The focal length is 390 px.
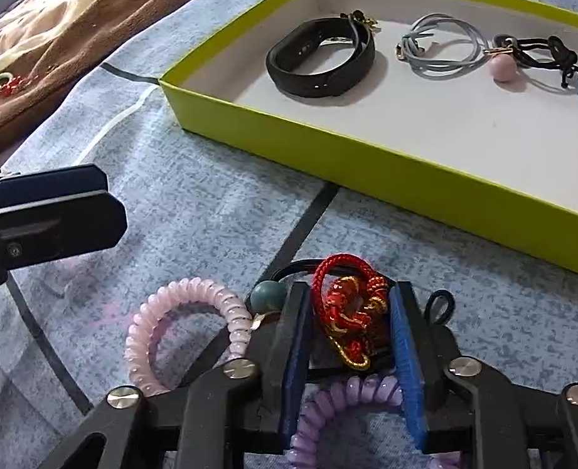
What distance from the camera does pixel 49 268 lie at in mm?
174

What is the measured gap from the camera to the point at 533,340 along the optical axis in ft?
0.346

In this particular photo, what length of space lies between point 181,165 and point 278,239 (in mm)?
72

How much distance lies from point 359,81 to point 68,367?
0.655 ft

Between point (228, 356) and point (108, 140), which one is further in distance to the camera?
point (108, 140)

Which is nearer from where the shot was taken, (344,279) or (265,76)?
(344,279)

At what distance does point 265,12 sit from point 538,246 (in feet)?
0.685

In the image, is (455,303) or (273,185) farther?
(273,185)

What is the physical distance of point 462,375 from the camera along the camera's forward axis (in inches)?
2.80

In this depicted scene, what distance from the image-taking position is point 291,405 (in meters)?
0.075

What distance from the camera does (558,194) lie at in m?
0.127

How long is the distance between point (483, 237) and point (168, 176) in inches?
5.81

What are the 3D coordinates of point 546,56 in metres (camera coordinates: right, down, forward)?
(0.150, -0.104, 0.173)

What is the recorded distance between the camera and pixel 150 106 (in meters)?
0.230

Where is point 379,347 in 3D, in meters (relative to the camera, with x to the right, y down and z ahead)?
(0.028, 0.036, 0.117)

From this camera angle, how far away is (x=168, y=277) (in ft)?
0.511

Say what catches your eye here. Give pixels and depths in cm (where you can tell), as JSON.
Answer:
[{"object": "pink bead", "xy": [507, 69], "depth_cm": 15.9}, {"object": "green-bead tie", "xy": [268, 295]}, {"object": "purple coil tie", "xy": [369, 467]}, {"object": "pink coil tie", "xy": [191, 329]}, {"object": "yellow-green tray", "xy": [412, 184], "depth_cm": 12.7}, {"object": "black wristband", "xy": [322, 62]}]

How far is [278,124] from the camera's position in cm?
14.4
